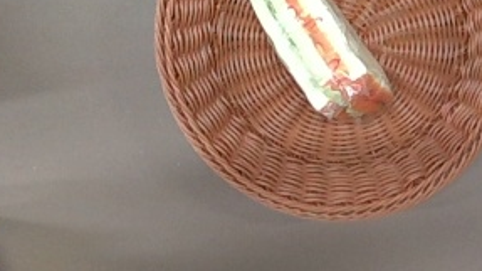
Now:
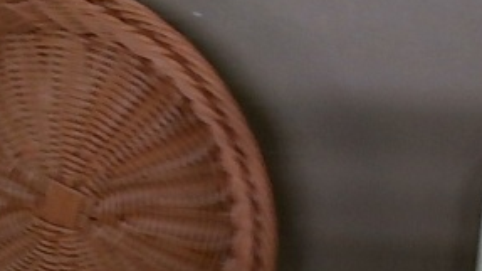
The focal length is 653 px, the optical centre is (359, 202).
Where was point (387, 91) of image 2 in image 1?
out of view
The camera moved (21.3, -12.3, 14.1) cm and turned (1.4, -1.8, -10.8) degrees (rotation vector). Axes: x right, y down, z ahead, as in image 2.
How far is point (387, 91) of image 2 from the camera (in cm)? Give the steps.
Same point in image 1: out of view, so can't triangulate
Estimated depth ≈ 39.6 cm
